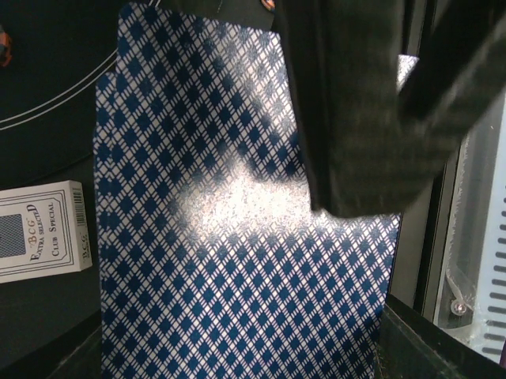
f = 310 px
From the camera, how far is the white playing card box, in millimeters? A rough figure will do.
The white playing card box sits about 215 mm away.

